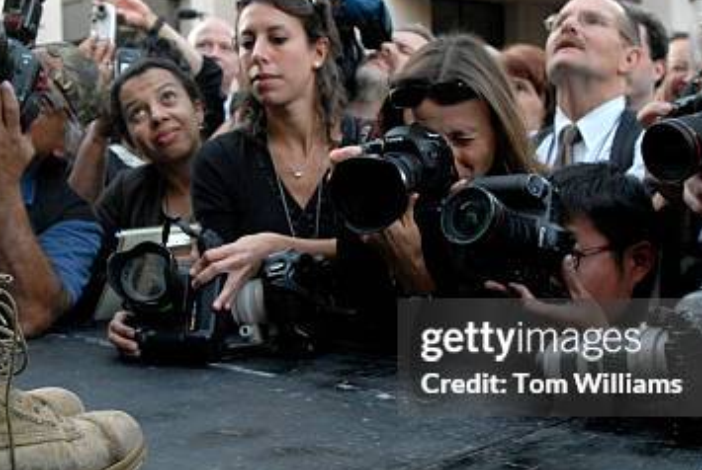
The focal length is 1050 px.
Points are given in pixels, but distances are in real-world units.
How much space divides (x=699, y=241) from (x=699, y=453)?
0.57 m

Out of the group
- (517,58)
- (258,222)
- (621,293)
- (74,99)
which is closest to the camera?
(621,293)

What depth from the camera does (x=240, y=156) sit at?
8.80 ft

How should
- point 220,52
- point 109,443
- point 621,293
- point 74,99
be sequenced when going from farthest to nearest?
1. point 220,52
2. point 74,99
3. point 621,293
4. point 109,443

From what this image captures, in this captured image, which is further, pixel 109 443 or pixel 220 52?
pixel 220 52

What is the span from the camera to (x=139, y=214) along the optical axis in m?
3.16

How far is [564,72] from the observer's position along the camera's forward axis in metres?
3.08

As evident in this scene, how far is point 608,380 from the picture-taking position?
5.61ft

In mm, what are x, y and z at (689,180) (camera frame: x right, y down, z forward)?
(554, -90, 1760)

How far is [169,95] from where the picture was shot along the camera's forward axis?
3180 millimetres

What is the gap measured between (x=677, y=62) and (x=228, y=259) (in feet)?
9.71

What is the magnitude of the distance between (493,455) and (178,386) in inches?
28.8

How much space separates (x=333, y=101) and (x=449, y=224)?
45.4 inches

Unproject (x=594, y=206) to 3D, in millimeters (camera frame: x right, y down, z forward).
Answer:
(464, -55, 2040)

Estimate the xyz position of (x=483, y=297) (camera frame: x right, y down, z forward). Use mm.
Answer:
(251, 119, 2022)

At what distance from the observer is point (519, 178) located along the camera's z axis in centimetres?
180

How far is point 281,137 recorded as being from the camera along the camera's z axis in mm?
2759

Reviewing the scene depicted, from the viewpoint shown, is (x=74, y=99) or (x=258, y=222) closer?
(x=258, y=222)

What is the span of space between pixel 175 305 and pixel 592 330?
90 cm

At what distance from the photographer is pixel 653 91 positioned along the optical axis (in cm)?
381

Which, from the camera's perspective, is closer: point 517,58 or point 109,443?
point 109,443

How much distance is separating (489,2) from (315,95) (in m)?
14.8

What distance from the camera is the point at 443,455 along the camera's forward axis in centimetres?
155
